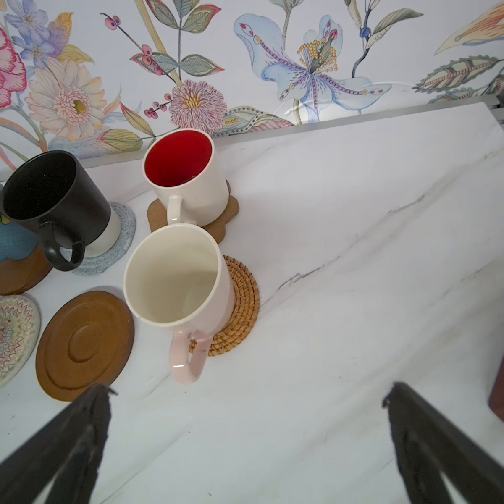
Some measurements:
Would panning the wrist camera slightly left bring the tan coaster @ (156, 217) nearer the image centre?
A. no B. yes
B
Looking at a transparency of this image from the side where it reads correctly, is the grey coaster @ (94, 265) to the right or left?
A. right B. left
B
